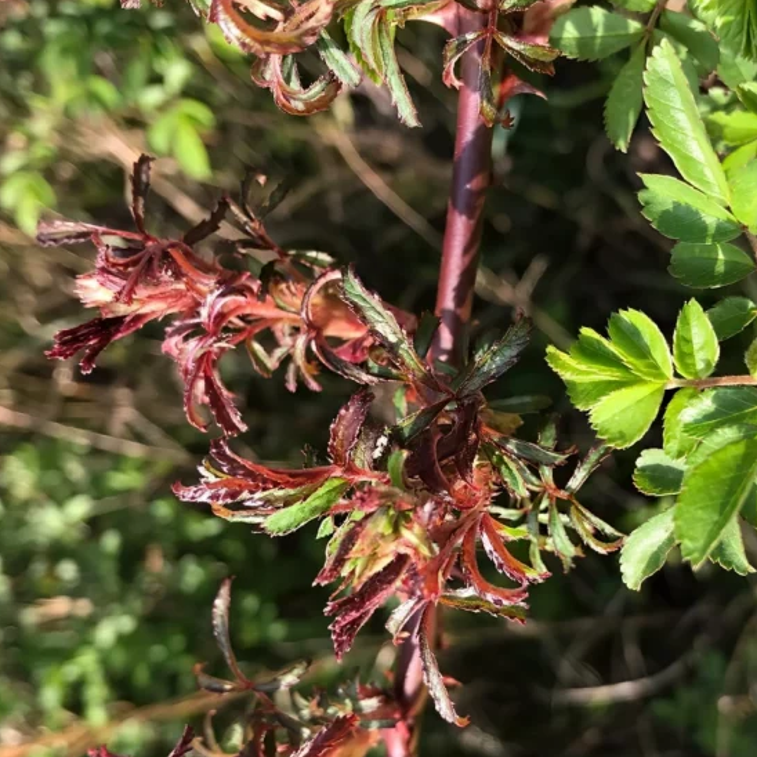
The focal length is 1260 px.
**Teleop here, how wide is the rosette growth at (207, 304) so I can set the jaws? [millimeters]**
35mm

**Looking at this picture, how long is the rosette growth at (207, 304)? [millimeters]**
51mm

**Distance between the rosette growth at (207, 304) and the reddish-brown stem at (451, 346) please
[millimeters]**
39mm

